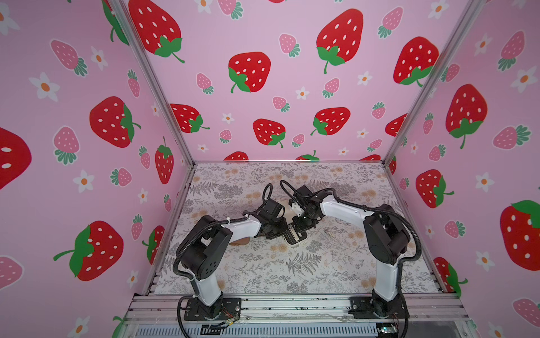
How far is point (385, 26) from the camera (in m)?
0.754
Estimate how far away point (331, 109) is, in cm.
101.7
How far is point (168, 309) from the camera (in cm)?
76.3
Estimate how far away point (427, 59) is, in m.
0.843
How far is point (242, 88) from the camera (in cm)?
93.4
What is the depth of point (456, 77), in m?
0.790
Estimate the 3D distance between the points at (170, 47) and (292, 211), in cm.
81.3
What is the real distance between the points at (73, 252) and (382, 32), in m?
1.224
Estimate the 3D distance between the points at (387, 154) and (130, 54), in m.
1.327
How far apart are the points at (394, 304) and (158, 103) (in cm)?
121.4
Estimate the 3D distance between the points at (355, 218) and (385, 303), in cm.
31.5
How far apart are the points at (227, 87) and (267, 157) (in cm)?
46.3
